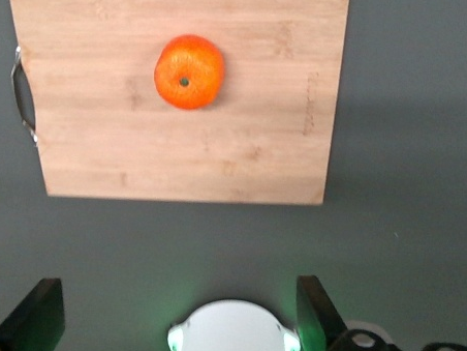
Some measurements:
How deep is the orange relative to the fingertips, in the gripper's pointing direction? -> 20.5 cm
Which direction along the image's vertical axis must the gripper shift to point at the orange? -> Up
